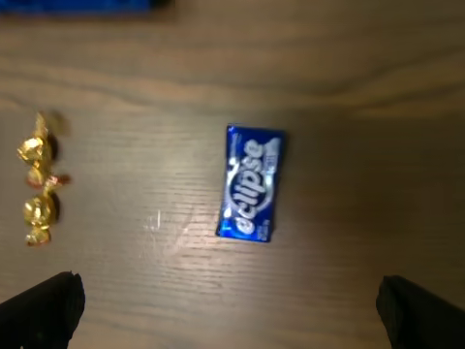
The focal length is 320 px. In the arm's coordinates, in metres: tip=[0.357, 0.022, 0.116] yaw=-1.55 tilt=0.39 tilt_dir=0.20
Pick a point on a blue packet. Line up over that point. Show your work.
Blue packet: at (252, 182)
Going straight down, the gripper lands at: (248, 205)
Error right in the image ≈ 0.002 m
Error up in the image ≈ 0.016 m
Image right, in the arm's axes = (cos(yaw), sin(yaw)) = (cos(-1.55), sin(-1.55)) = (0.021, -1.000)
Image up, in the arm's axes = (-sin(yaw), cos(yaw)) = (1.000, 0.021)
Move = error right × image right + error up × image up = 0.002 × (0.021, -1.000) + 0.016 × (1.000, 0.021) = (0.016, -0.002) m
Target = tip + move = (0.357, 0.022) + (0.016, -0.002) = (0.373, 0.020) m
Length of the move = √(0.016² + (-0.002)²) = 0.016 m
Lined up already (within 0.02 m)? 0.016 < 0.02, so yes
